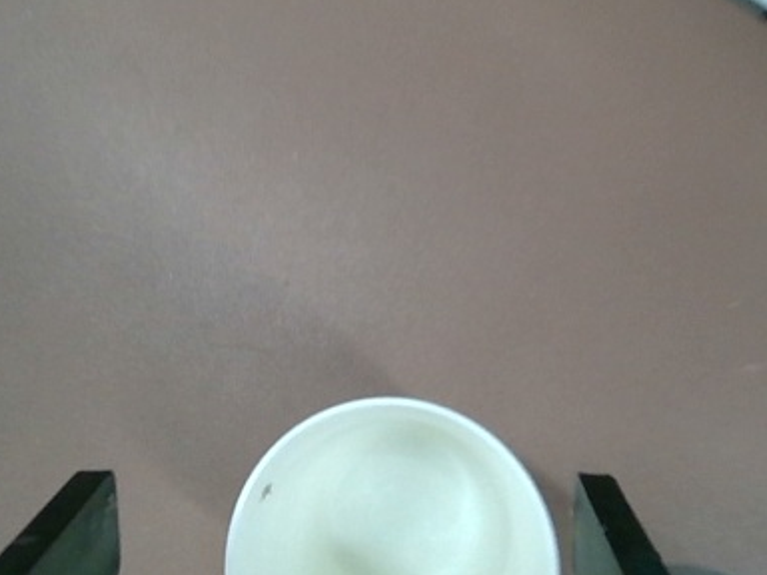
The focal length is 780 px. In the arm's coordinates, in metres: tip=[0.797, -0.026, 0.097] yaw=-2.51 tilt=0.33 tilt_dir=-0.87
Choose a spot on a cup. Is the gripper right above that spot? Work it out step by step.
Cup: at (392, 556)
Where the gripper would land: (372, 478)
Gap right in the picture ≈ 0.007 m
Gap up in the picture ≈ -0.025 m
Picture right, in the arm's axes = (cos(yaw), sin(yaw)) = (cos(-2.51), sin(-2.51)) = (-0.807, -0.590)
Picture up, in the arm's axes = (-sin(yaw), cos(yaw)) = (0.590, -0.807)
Move = gap right × picture right + gap up × picture up = 0.007 × (-0.807, -0.590) + (-0.025) × (0.590, -0.807) = (-0.020, 0.016) m
New position = tip + move = (0.797, -0.026) + (-0.020, 0.016) = (0.777, -0.010) m
Length of the move = √((-0.020)² + 0.016²) = 0.026 m
Lined up (within 0.02 m)? 0.026 ≥ 0.02, so no
